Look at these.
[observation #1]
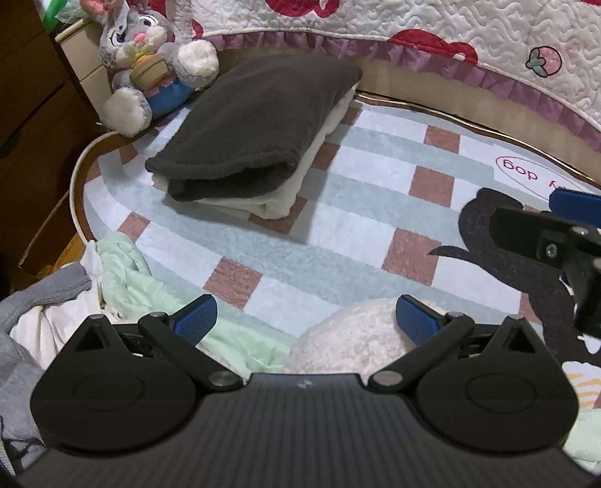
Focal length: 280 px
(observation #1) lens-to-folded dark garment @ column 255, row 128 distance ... 0.310 m
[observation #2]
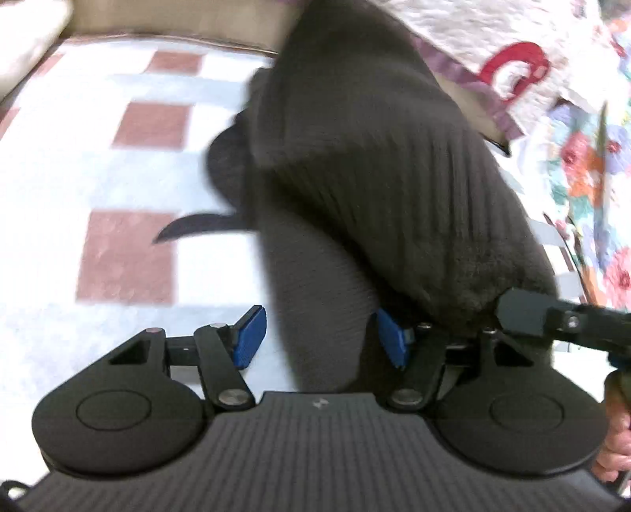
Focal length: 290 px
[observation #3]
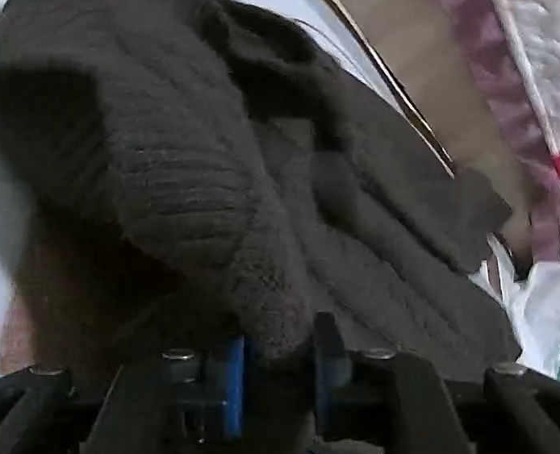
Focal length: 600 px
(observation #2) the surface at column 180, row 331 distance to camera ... 0.154 m
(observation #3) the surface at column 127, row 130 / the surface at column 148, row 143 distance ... 0.007 m
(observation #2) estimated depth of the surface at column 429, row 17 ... 0.353 m
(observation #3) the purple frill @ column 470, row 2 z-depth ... 0.504 m
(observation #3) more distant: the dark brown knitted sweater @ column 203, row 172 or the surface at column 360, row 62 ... the surface at column 360, row 62
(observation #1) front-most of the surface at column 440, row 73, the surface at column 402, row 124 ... the surface at column 440, row 73
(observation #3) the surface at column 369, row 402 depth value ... 0.097 m
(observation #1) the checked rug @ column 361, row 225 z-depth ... 0.381 m
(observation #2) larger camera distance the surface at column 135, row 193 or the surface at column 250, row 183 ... the surface at column 250, row 183
